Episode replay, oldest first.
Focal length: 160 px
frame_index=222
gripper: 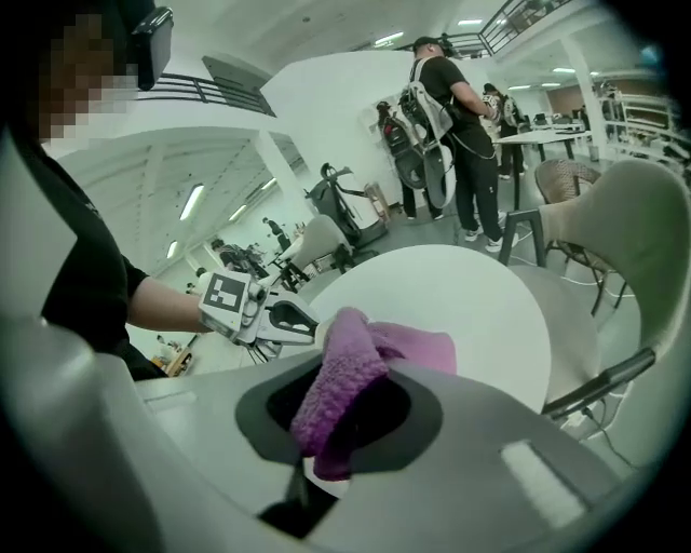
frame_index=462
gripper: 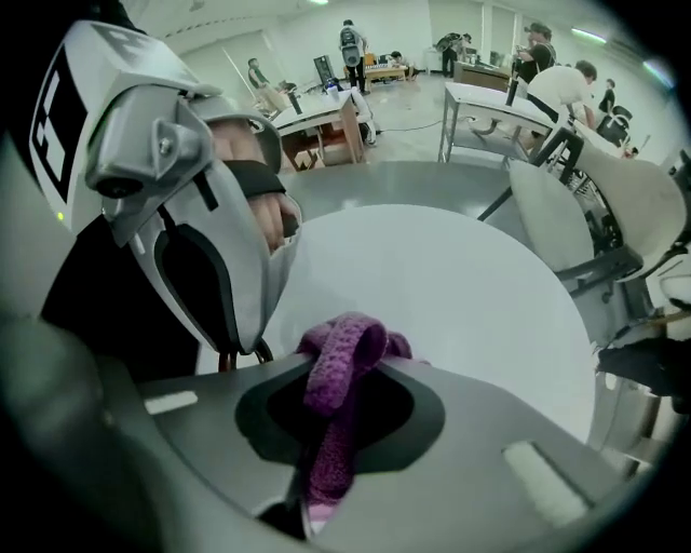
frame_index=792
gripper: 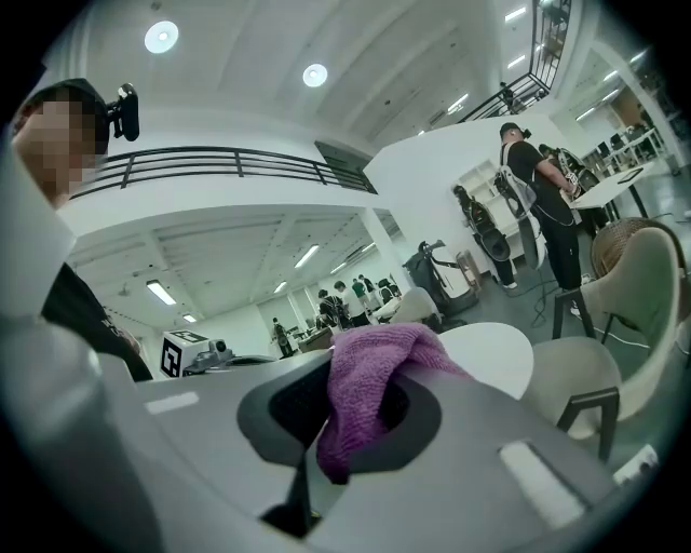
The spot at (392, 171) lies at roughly 3.47 metres from the camera.
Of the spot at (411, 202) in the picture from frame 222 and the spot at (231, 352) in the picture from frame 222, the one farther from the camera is the spot at (231, 352) in the picture from frame 222.
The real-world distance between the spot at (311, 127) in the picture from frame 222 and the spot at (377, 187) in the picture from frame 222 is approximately 1.79 metres.
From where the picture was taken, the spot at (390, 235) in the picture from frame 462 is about 0.15 metres away.
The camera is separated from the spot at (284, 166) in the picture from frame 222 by 2.36 metres.
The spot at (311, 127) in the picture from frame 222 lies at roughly 2.56 metres from the camera.
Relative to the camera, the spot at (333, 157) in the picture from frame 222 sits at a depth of 2.82 metres.
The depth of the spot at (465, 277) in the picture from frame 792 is 2.20 metres.
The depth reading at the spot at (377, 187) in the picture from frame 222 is 2.71 metres.
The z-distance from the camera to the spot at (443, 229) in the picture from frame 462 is 0.14 metres.
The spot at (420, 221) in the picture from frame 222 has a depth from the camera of 2.14 metres.
